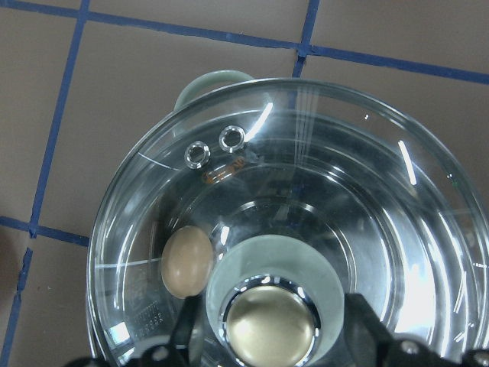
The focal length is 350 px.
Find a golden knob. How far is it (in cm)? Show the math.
Position in the image: (270, 326)
Endpoints: (225, 326), (315, 326)
Size in the image = 315 - 225 = 90 px
Real size ≈ 3.8 cm
Distance from the camera = focal length · real size / size in the image = 350 · 3.8 / 90 = 14.8 cm
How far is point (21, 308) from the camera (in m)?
0.37
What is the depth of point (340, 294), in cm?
17.1
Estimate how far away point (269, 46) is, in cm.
35.8
